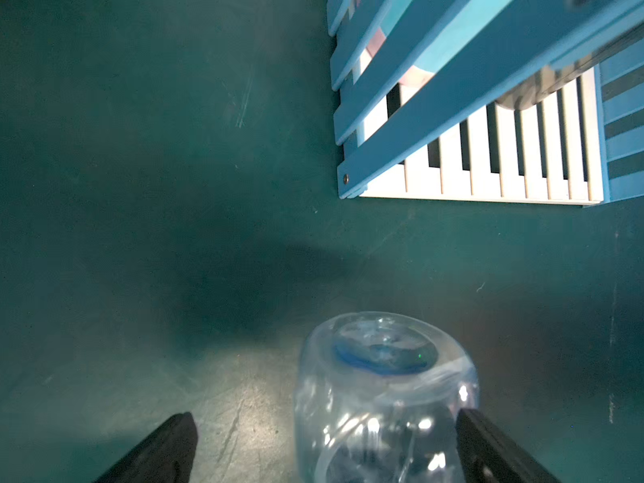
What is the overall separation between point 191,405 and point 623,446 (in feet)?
1.440

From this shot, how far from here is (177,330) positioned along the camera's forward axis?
0.477ft

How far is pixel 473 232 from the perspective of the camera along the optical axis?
22.2cm

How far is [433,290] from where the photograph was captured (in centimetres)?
20.4

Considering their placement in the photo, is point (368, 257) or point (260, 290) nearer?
point (260, 290)

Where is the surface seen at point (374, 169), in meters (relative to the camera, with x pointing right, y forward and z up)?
(0.028, 0.145, 0.035)

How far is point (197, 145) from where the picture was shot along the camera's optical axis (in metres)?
0.158

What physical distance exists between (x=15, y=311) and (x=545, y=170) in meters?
0.371

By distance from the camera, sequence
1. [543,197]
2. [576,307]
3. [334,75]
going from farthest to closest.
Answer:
[576,307], [543,197], [334,75]

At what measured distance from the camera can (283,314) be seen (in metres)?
0.165

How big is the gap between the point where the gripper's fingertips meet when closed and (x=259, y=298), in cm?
8.4

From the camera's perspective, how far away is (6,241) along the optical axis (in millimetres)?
127

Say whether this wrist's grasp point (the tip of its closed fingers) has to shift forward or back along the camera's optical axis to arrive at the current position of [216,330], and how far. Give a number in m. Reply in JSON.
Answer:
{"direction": "forward", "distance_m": 0.060}

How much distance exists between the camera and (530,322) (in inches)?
9.39

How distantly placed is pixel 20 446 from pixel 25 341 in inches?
1.77

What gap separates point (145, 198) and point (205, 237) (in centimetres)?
3.5

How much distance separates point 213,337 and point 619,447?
43.1 centimetres

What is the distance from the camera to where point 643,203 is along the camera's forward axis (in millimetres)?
316

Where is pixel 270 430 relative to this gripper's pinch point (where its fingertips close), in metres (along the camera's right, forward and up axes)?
(-0.032, 0.065, -0.050)

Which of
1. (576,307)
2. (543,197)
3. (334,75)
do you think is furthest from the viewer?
(576,307)

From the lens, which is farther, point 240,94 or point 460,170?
point 460,170

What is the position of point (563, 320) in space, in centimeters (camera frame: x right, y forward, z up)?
(23.5, 25.4, -7.2)

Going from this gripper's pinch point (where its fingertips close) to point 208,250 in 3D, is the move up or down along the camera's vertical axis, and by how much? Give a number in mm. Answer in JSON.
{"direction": "up", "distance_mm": 51}

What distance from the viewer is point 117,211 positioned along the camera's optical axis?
0.466 feet

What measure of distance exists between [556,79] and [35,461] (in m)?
0.364

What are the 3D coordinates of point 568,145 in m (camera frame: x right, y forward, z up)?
(0.226, 0.250, 0.082)
